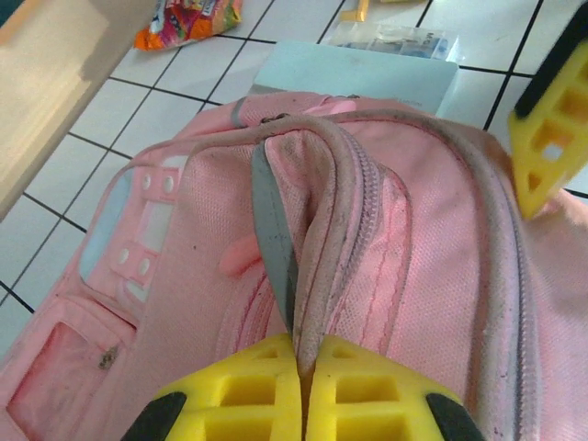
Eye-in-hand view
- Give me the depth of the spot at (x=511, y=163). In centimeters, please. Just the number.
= 13.1
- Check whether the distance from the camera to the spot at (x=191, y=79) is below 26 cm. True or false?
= False
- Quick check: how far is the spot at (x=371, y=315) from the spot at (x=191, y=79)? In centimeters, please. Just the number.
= 43.9
